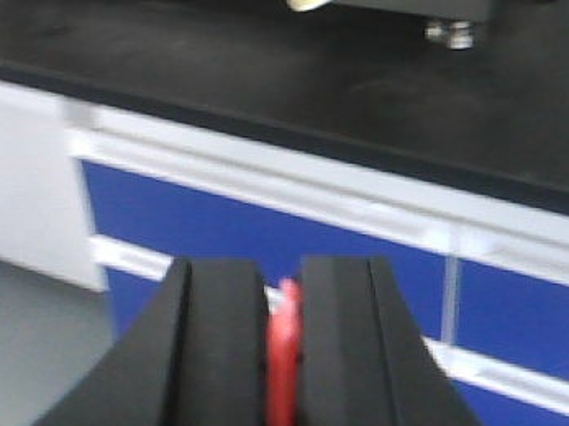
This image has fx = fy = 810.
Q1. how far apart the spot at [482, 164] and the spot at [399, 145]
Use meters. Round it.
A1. ~0.07 m

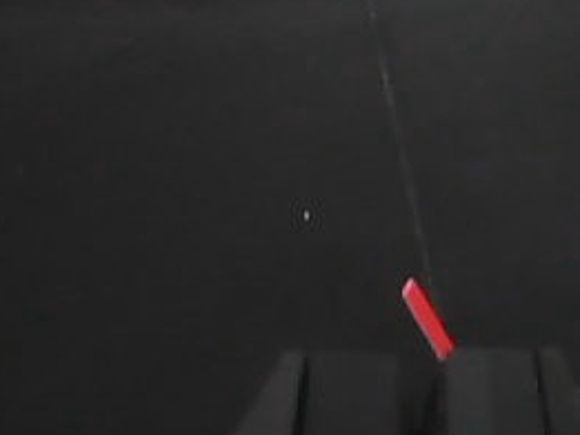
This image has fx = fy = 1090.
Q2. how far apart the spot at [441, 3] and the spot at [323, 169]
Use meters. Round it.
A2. ~0.15 m

